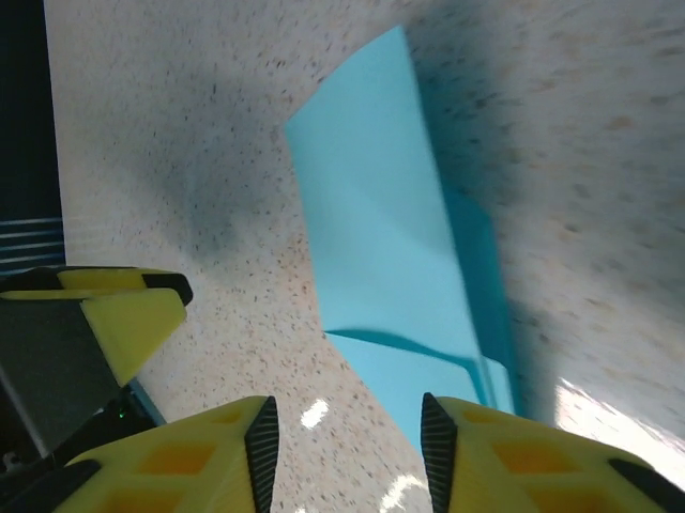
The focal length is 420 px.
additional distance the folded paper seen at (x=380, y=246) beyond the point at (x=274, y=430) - 6.8 centimetres
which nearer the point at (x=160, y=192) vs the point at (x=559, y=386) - The point at (x=559, y=386)
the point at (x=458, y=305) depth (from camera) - 13.2 centimetres
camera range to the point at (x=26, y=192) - 55.8 centimetres
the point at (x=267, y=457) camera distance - 8.4 centimetres
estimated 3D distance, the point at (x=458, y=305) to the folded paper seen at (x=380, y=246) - 3.9 centimetres
